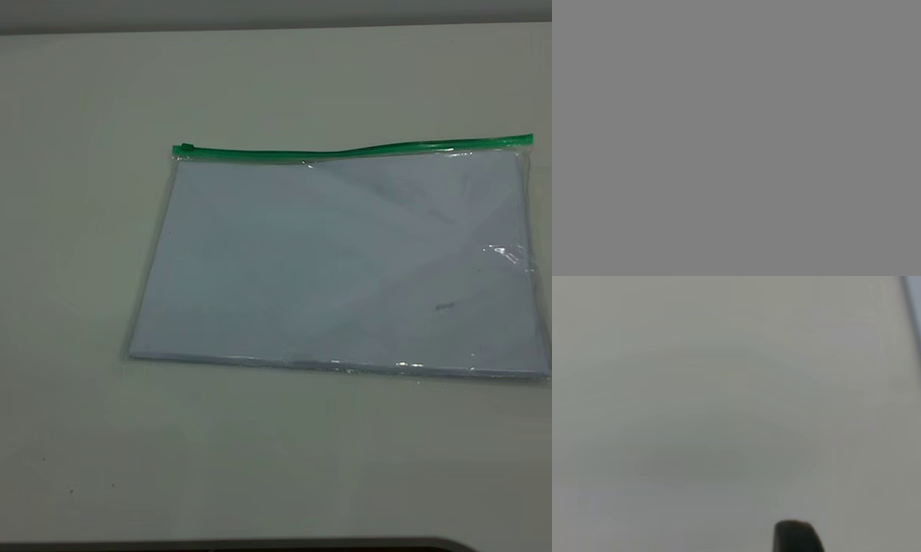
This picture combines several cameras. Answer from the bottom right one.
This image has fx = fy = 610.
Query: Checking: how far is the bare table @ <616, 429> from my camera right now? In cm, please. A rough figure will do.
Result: roughly 51 cm
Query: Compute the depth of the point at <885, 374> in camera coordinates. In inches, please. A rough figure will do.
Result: roughly 21 in
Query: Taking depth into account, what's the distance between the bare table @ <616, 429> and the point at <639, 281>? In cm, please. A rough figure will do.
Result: roughly 16 cm
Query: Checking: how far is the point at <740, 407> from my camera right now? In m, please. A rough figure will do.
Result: roughly 0.52 m
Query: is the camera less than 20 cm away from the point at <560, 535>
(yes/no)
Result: no
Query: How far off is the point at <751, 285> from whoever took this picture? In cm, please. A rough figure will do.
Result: roughly 58 cm
